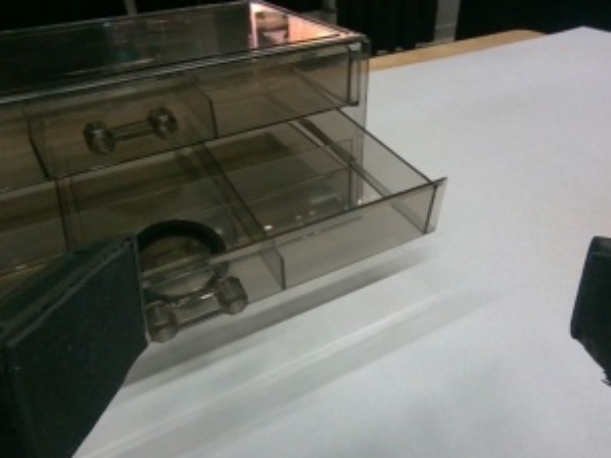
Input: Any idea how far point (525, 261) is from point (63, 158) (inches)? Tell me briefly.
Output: 9.0 in
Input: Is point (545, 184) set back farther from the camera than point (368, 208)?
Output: Yes.
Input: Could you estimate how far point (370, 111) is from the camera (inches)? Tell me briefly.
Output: Estimated at 15.7 in.
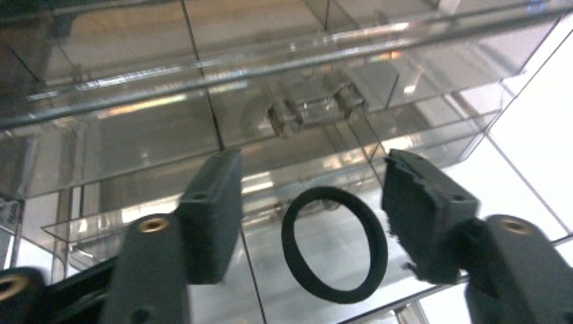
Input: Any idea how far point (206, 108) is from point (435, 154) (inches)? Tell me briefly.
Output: 5.6 in
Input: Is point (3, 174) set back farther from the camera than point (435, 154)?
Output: No.
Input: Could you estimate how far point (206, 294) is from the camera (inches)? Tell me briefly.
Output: Estimated at 5.9 in.
